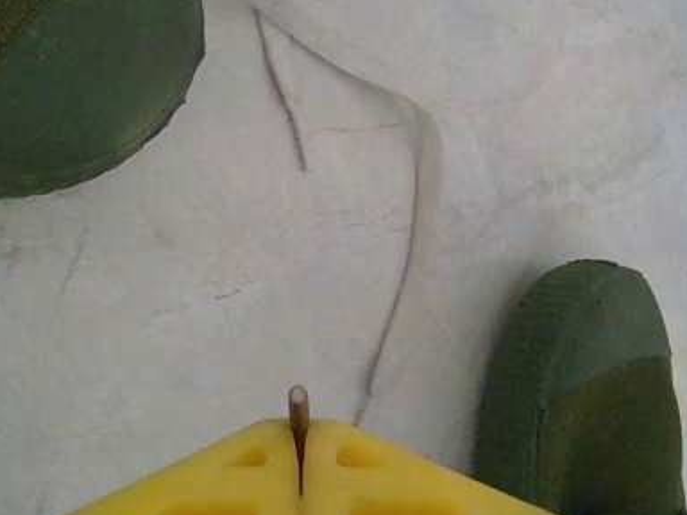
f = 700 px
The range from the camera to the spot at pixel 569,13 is 32.7cm.
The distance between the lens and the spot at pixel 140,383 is 18.5cm.
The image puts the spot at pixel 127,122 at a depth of 14.4cm.
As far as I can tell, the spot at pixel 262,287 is 21.1cm from the camera.
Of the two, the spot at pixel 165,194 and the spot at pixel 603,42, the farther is the spot at pixel 603,42.
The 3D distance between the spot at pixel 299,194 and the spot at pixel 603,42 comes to 21.0cm.
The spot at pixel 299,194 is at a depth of 22.0cm.
